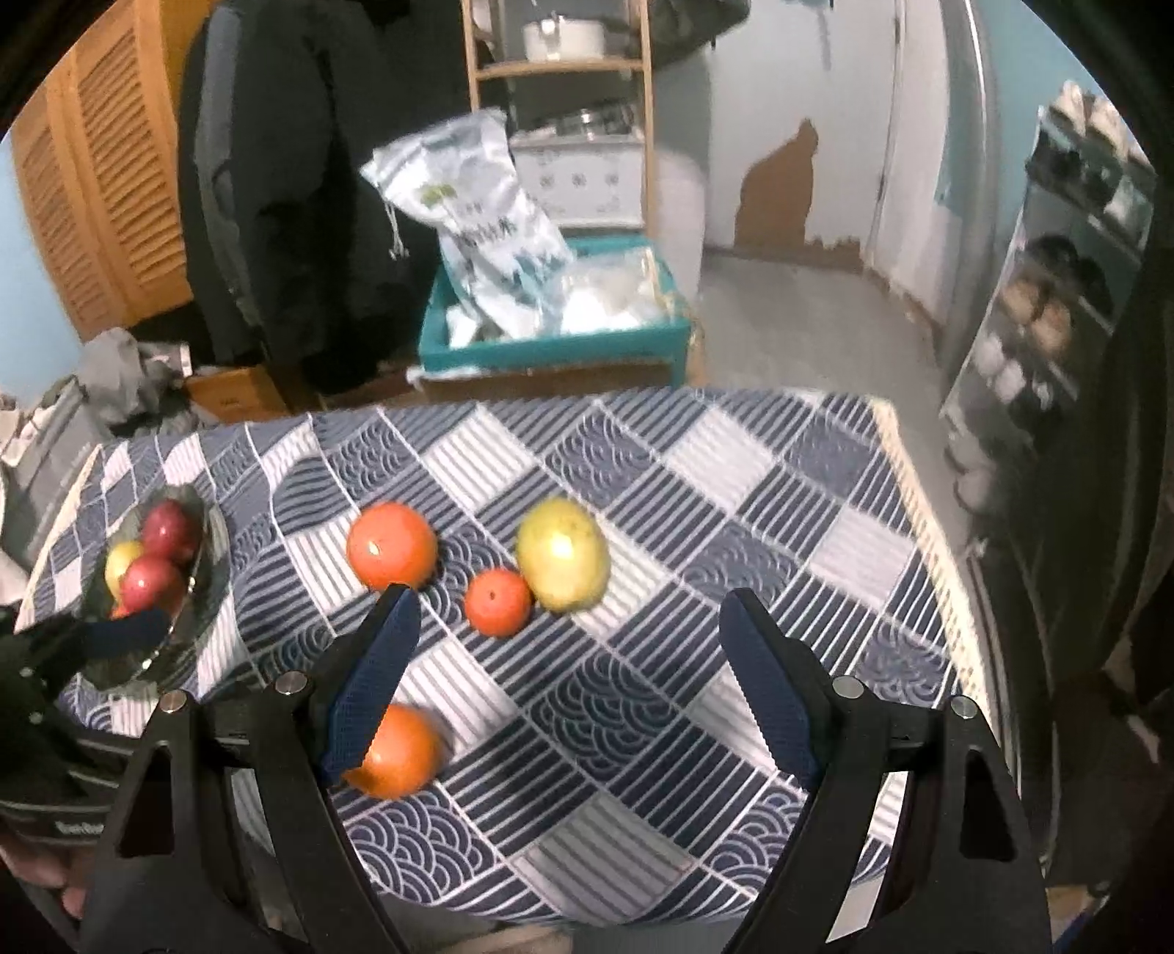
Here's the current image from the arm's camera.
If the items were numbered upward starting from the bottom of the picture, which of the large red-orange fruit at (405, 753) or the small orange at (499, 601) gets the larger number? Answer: The small orange.
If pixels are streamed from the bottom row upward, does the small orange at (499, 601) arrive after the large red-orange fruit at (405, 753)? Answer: Yes.
